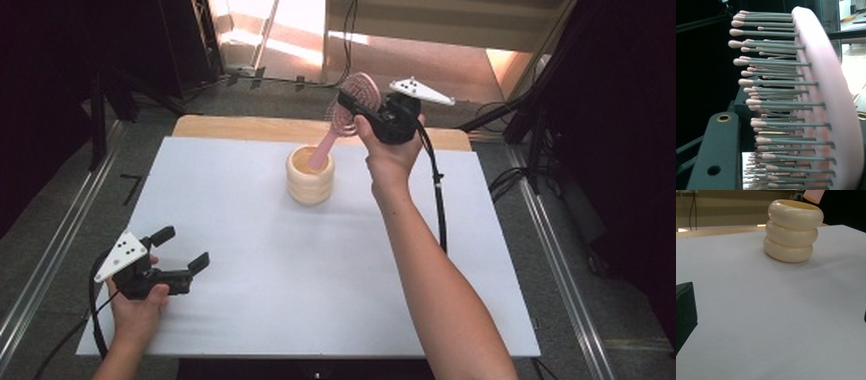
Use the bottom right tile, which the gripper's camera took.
Estimate the camera's range to the spot at pixel (797, 290).
roughly 26.2cm
What's the depth of the holder at (794, 230) in this frame?
roughly 29.9cm
Is the camera closer to the spot at pixel (757, 306) than to the spot at pixel (861, 364)?
no
Could you tell me how far apart the spot at pixel (751, 311) and the holder at (794, 230) really are?
roughly 16.8cm
Please compare the spot at pixel (751, 311) and the spot at pixel (774, 356) and say which is nearer to the camera.
the spot at pixel (774, 356)
The spot at pixel (727, 287) — depth?
roughly 23.9cm
